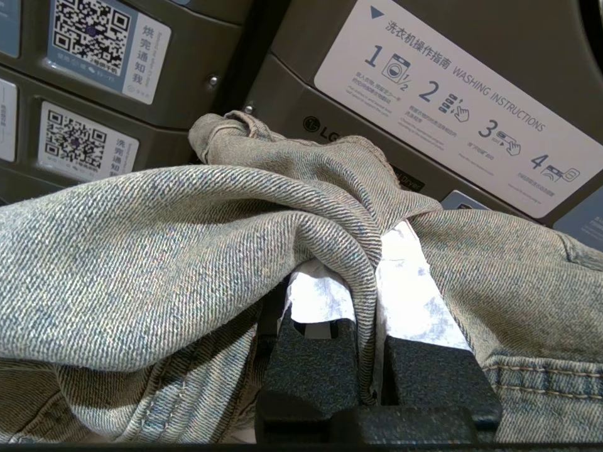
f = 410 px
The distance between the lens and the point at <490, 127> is 371 mm.
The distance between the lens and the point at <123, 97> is 426 mm.
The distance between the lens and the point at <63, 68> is 407 mm.
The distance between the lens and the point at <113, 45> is 389 mm.
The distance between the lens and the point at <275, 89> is 397 mm.
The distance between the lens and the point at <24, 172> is 498 mm.
